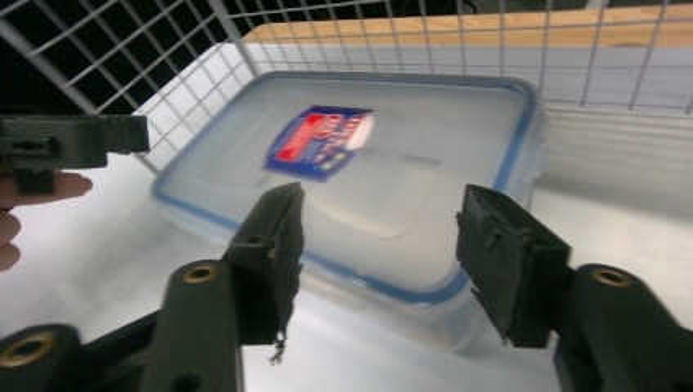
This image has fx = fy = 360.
**Question:** From the camera's viewpoint, is the spot at <482, 276> closer in than the spot at <607, 173>?
(A) No
(B) Yes
**Answer:** B

**Question:** Let me check the distance from the spot at <607, 173> to the spot at <482, 276>.
(A) 129.7 cm
(B) 65.1 cm
(C) 16.4 cm
(D) 32.7 cm
**Answer:** C

**Question:** Report the depth value at the spot at <241, 43>.
(A) 14.0 cm
(B) 8.6 cm
(C) 36.9 cm
(D) 22.7 cm
**Answer:** C

**Question:** How much farther from the camera is the spot at <164, 227> than the spot at <51, 165>?
(A) 8.2 cm
(B) 16.8 cm
(C) 11.8 cm
(D) 5.8 cm
**Answer:** C

**Question:** For this image, determine the depth of the spot at <188, 118>.
(A) 82.5 cm
(B) 43.7 cm
(C) 294.3 cm
(D) 155.8 cm
**Answer:** B

**Question:** For this image, determine the depth of the spot at <231, 286>.
(A) 22.7 cm
(B) 6.5 cm
(C) 42.5 cm
(D) 12.1 cm
**Answer:** B

